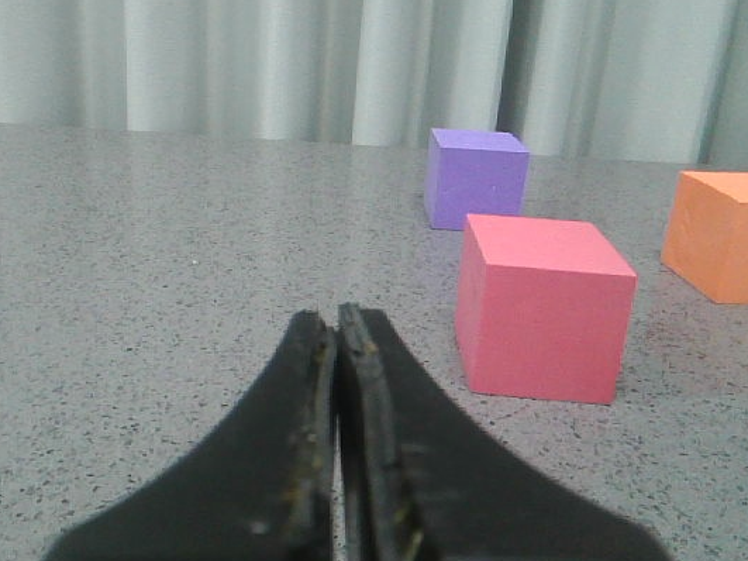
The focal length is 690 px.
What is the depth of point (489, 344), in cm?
29.2
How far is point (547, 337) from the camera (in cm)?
28.8
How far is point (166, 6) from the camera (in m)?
0.693
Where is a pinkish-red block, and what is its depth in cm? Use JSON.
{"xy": [548, 286], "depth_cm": 28.1}
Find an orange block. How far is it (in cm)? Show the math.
Pixel: (723, 245)
Endpoints: (723, 172), (723, 302)
Apparent span = 302 - 172 = 130 px
Real span ~ 8.1 cm
Depth = focal length * real span / apparent span = 690 * 8.1 / 130 = 43.0 cm
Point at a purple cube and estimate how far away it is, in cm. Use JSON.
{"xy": [476, 168], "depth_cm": 47.3}
